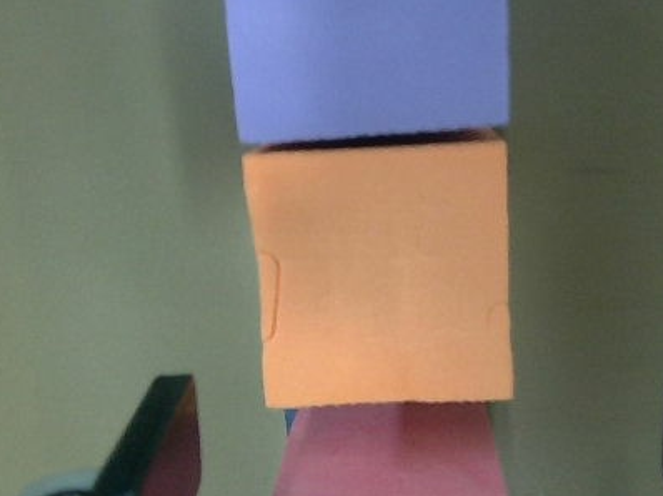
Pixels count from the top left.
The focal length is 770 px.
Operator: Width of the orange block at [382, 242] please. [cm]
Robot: Around 5.5 cm
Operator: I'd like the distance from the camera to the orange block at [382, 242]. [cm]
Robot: Around 17.2 cm
